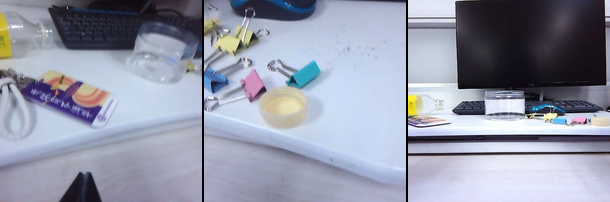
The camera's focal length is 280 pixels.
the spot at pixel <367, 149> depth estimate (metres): 0.174
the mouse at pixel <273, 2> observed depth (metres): 0.297
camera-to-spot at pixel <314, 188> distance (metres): 0.220
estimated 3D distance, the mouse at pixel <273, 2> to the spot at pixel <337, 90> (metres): 0.138
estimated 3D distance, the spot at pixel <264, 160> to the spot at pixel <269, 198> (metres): 0.037
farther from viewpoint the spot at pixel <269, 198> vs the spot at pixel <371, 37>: spot at pixel <371, 37>
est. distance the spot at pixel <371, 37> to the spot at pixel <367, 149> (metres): 0.138
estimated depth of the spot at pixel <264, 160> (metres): 0.244
